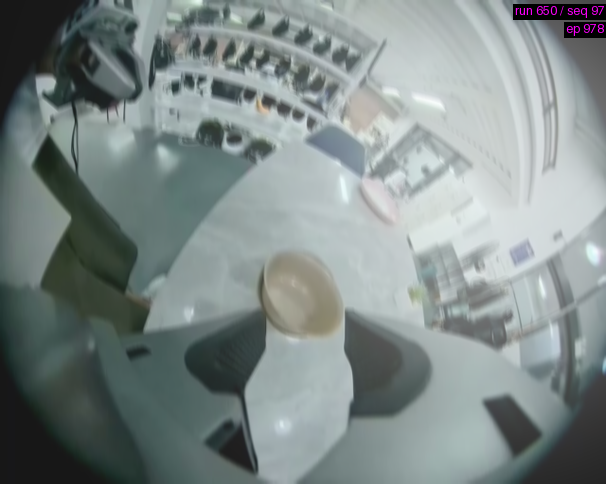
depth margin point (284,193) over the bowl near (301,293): 10.8 centimetres
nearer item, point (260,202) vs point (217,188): Point (260,202)
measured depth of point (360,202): 50.9 centimetres
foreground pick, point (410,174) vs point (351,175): Point (351,175)
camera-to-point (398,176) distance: 353.4 centimetres
